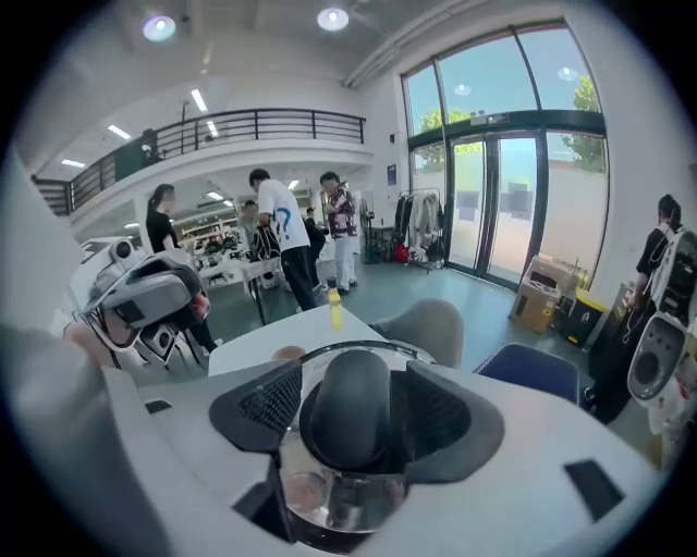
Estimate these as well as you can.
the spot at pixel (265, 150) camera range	299.0 centimeters
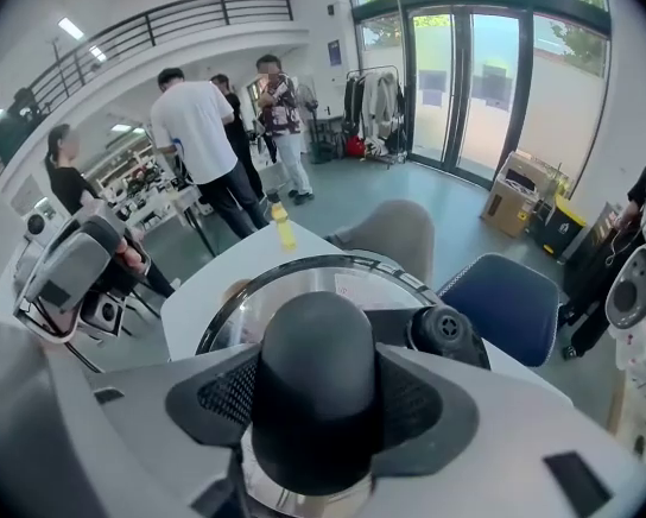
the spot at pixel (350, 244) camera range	89.1 centimeters
